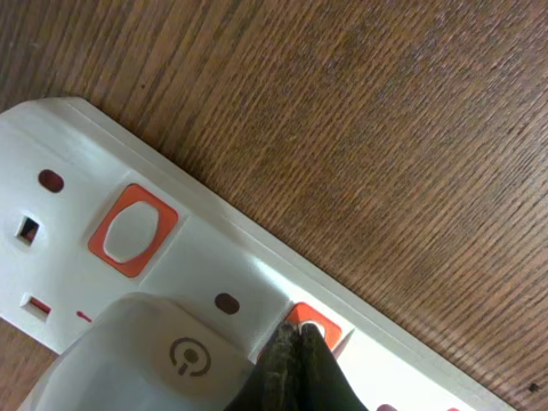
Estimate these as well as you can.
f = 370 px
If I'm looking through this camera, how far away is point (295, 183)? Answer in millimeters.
Its depth is about 112 millimetres.
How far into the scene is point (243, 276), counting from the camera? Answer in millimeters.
Approximately 99 millimetres.
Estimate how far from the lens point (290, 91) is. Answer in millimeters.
105 millimetres, roughly.
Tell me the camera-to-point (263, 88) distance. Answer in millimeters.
The depth is 106 millimetres.
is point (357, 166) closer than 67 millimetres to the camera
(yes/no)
No.
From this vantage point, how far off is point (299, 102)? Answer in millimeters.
Point (299, 102) sits about 106 millimetres away.
